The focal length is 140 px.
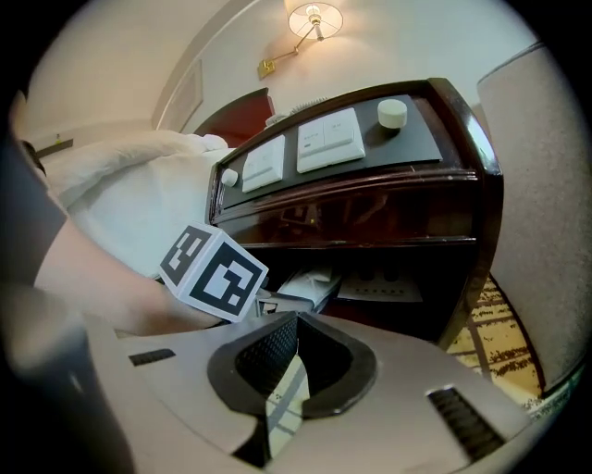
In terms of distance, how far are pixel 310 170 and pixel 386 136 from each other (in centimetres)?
10.2

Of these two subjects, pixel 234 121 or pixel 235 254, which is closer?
pixel 235 254

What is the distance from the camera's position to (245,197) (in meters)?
0.242

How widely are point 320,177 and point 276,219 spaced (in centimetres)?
9.0

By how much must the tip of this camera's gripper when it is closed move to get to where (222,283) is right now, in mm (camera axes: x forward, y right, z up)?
(13, -63, 12)

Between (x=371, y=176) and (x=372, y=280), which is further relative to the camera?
(x=372, y=280)

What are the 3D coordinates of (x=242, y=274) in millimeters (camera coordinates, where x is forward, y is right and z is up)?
(136, -55, -35)

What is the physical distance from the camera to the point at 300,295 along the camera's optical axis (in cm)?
28.5

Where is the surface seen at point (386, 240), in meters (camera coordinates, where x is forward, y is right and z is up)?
(0.142, 0.101, 0.000)

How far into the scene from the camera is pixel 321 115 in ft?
0.547

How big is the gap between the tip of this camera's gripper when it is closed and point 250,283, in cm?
5.5

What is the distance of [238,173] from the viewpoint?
26.2 cm

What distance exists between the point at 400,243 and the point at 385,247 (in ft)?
0.056

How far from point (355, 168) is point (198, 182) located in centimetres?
38.1

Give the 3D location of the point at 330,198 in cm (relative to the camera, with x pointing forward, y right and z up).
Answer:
(15.7, 4.0, 4.9)

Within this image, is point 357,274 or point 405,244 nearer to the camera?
point 405,244

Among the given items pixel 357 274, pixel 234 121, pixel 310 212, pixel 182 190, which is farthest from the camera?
pixel 234 121

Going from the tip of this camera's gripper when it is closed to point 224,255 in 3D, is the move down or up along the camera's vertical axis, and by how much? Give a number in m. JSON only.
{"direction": "up", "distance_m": 0.039}

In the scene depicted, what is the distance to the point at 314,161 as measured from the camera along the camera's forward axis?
0.162 meters

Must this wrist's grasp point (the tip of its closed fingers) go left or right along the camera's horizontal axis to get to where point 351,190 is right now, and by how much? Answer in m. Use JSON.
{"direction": "right", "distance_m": 0.067}

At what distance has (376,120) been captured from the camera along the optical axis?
127mm

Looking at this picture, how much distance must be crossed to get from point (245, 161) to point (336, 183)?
185 mm

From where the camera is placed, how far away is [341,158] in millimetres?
145

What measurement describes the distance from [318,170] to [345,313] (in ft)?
0.920

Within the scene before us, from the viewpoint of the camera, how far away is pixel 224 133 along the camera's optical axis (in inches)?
30.22

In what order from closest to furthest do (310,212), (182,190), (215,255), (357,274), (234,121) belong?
(215,255) < (310,212) < (182,190) < (357,274) < (234,121)

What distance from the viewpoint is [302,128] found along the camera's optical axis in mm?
178
